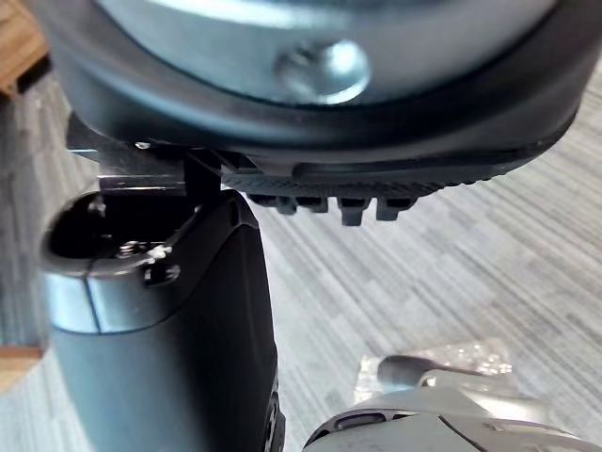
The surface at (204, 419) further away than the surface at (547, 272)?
No
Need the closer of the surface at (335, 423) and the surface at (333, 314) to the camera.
surface at (335, 423)
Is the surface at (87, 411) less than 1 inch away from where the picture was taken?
No
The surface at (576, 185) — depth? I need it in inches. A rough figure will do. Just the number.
22
